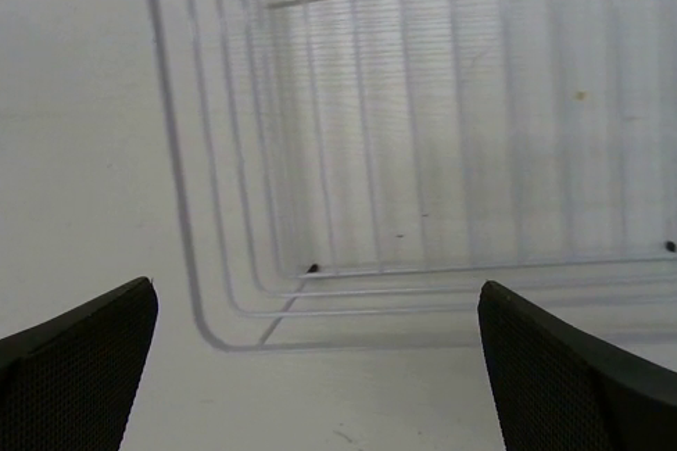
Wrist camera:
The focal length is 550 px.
- Do you need to move left to be aligned with the dish rack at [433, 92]? (yes/no)
- No.
- What distance separates the dish rack from the camera? No need to be exact. Use a full sentence.
- The estimated depth of the dish rack from the camera is 36 centimeters.
